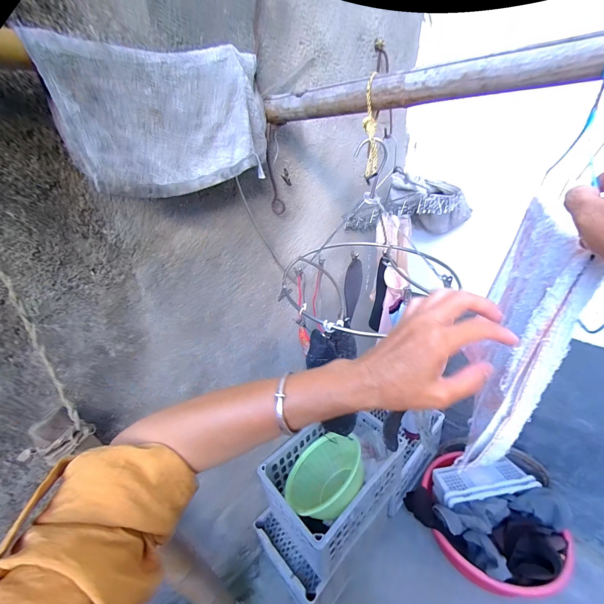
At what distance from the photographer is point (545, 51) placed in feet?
0.94

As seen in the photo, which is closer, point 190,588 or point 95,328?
point 95,328

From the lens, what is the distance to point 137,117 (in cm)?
38.2

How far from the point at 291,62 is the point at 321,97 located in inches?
8.52

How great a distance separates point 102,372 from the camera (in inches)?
19.63

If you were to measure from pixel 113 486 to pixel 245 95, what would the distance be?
55.8 centimetres

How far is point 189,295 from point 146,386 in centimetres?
19.8

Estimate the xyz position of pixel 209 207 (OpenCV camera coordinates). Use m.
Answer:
(-0.182, -0.185, 0.554)

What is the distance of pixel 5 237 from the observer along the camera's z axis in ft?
1.26

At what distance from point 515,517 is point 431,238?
1002mm

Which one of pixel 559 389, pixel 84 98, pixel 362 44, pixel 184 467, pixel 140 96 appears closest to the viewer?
pixel 184 467

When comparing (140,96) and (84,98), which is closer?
(84,98)

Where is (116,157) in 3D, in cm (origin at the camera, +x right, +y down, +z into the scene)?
(-24.3, -19.0, 36.9)

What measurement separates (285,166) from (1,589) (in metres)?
0.70

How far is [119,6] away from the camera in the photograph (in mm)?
390

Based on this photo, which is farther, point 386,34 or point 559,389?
point 559,389

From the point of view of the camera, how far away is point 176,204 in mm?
501

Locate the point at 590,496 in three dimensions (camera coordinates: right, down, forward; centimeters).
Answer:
(99.0, 66.8, 96.4)

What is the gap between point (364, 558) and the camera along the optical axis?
105.9cm

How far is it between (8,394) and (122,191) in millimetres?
350

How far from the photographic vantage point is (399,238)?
78.2cm

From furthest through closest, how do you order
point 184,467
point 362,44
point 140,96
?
point 362,44 > point 140,96 > point 184,467

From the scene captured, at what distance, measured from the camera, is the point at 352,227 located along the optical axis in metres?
0.88
